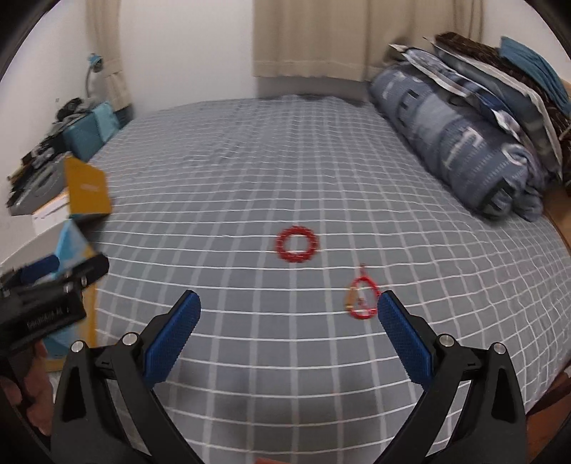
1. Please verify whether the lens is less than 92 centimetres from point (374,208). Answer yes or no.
Yes.
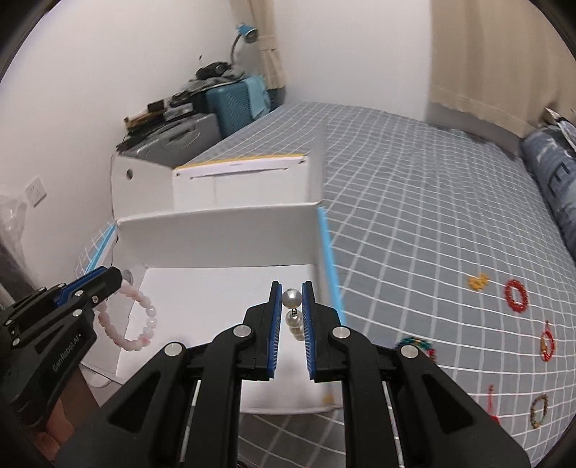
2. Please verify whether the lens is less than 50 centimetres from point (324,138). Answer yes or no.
No.
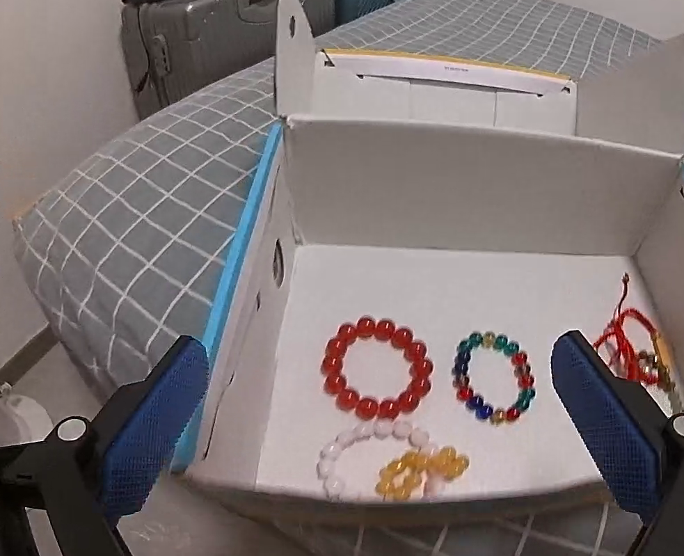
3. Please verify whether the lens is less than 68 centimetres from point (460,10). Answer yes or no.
No.
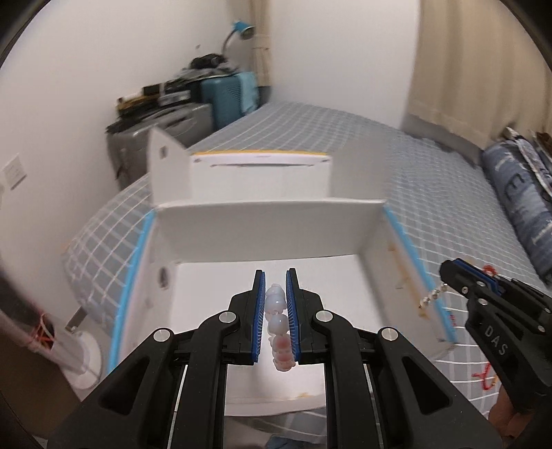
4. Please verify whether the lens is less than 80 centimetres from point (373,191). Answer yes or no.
Yes.
